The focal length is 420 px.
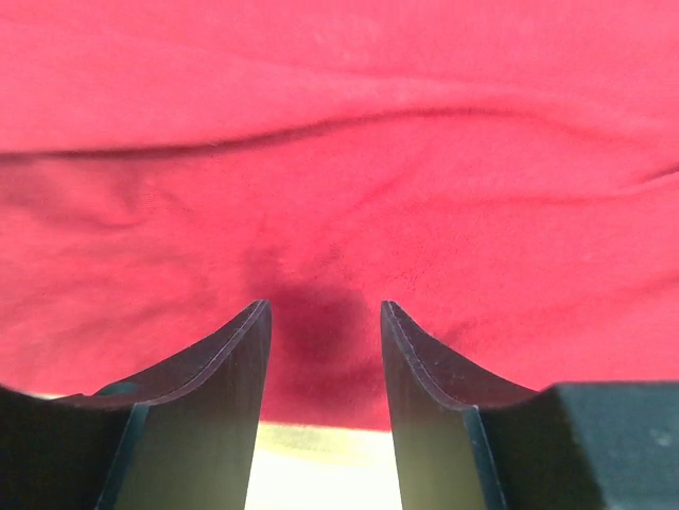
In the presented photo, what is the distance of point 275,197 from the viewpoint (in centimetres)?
17.0

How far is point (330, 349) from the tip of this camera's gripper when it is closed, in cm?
3.5

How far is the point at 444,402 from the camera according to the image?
62 millimetres

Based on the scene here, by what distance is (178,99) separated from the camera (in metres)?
0.164

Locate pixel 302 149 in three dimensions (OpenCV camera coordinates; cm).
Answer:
(-1.6, -4.5, 16.8)

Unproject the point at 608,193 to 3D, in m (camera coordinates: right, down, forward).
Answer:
(0.113, -0.028, 0.174)

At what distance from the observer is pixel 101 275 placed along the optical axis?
170mm

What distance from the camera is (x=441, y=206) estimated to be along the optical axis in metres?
0.173

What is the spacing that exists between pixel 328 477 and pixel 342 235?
0.108 meters

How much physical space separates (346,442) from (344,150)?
0.413ft

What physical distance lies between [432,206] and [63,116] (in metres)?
0.152

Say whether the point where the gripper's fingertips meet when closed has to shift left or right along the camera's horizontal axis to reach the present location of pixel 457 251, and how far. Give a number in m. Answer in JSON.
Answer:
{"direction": "right", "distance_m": 0.055}

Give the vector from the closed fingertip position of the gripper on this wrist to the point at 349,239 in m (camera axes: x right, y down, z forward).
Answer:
(0.009, -0.027, 0.024)

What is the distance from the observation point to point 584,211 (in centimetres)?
17.6

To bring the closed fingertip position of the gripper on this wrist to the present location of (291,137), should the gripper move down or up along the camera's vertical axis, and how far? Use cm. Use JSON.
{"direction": "up", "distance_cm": 6.8}

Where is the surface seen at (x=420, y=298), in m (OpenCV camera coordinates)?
(0.033, 0.016, 0.177)

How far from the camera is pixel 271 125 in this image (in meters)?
0.167

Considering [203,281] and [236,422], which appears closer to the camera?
[236,422]

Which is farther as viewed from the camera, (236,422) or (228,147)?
(228,147)

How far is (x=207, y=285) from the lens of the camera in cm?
17.3

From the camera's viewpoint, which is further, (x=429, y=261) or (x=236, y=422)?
(x=429, y=261)

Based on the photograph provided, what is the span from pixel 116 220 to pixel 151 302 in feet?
0.118

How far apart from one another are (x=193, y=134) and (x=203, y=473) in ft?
0.425

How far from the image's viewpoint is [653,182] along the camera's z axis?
17.4cm

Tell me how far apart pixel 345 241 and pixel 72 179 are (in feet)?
0.370
